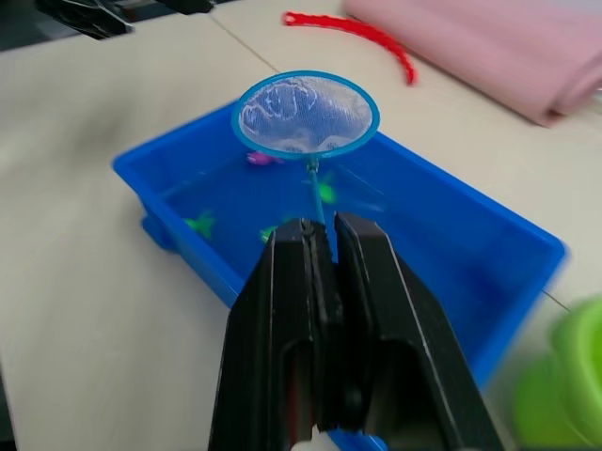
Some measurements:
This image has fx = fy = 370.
Query: How far does the surface at x=386, y=54 lie from the point of view of this shot?
Result: 23.1 inches
Query: Give me the difference in range between the surface at x=328, y=31 and the surface at x=269, y=169, the first being farther.
Result: 10.5 inches
Query: How far into the scene is the surface at x=94, y=261, counting from the camera?
Result: 12.8 inches
